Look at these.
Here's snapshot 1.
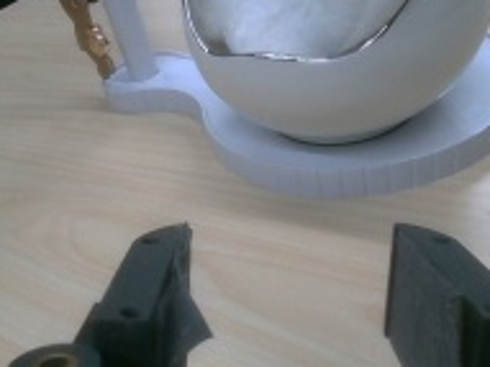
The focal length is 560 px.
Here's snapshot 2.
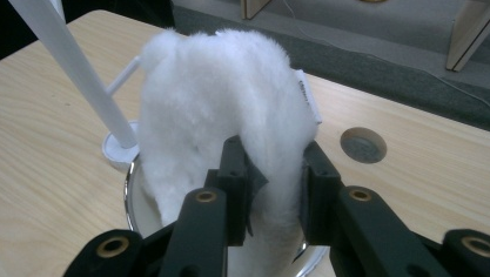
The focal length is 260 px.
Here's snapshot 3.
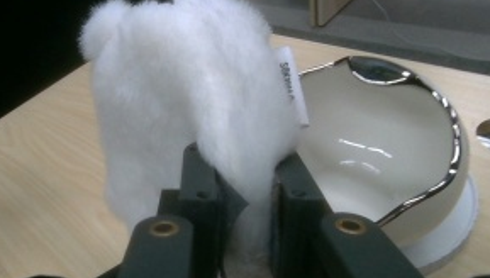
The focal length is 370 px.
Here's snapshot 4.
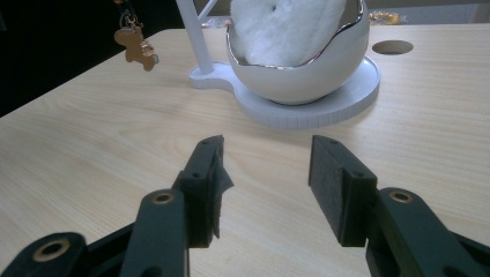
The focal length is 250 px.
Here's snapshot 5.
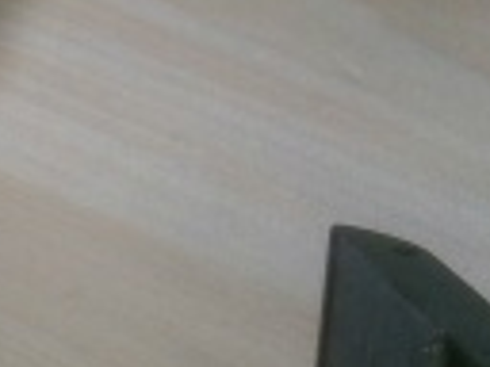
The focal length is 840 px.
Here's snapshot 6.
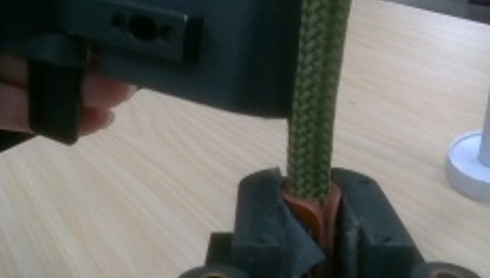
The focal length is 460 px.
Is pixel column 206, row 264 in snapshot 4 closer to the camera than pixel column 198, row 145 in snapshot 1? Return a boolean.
True
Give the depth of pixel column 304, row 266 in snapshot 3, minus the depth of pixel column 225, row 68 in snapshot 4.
-28.4 cm.
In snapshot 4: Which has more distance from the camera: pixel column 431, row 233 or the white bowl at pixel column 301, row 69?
The white bowl at pixel column 301, row 69.
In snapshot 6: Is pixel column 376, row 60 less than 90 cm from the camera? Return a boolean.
True
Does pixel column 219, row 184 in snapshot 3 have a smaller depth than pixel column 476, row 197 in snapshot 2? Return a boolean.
True
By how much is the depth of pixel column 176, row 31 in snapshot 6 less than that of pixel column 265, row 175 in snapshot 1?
18.4 cm.
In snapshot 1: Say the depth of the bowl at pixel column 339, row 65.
20.8 cm.
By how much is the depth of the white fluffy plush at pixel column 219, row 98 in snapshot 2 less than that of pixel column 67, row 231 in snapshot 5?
7.5 cm.
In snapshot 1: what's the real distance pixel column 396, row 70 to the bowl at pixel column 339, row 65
2.2 cm.
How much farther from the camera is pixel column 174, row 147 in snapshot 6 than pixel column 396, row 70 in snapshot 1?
17.6 cm.
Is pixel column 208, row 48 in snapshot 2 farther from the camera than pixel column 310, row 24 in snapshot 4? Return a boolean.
False
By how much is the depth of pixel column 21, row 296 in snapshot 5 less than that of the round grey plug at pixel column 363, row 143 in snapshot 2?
12.4 cm.
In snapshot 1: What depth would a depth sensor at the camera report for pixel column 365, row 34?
20.2 cm.
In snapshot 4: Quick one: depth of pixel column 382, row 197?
6.8 cm.
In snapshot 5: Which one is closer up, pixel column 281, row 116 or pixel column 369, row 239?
Pixel column 369, row 239.
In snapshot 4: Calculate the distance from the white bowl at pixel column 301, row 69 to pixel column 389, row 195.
15.3 cm.
